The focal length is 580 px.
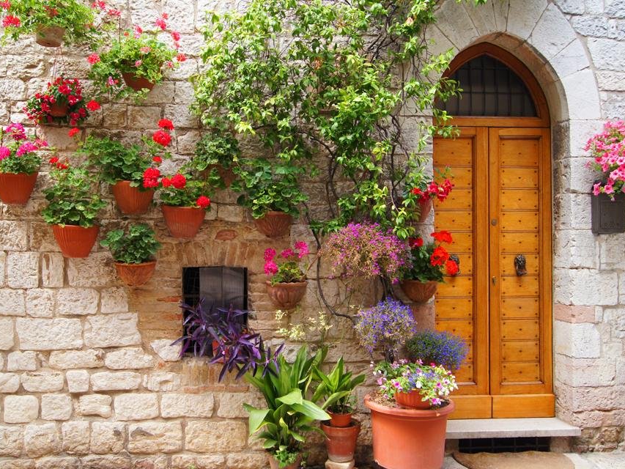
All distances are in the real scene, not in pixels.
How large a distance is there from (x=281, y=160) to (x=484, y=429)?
255cm

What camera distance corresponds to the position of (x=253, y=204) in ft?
13.4

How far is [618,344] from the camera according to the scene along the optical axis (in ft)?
14.8

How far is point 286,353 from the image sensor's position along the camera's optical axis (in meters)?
4.34

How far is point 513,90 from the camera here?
15.9 ft

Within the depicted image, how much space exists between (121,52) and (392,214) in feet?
7.32

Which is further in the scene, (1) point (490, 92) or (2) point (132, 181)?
(1) point (490, 92)

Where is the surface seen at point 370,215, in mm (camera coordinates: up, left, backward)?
(142, -424, -4268)

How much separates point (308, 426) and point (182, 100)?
2.51m

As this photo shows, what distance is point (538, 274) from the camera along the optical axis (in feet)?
15.7

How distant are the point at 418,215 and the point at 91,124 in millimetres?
2484

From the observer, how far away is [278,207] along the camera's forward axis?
4.10 m

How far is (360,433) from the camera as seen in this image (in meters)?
4.37

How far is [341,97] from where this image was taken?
4.10 metres

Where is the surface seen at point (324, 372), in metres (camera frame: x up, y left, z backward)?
(-1.04, -0.09, -4.36)

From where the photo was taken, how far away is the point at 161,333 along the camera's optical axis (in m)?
4.24

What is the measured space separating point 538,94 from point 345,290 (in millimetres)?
2283

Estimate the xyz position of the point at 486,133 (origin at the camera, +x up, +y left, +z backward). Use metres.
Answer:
(0.82, -1.41, -4.74)

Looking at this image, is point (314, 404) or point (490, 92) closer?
point (314, 404)

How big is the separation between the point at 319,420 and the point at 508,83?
10.2ft
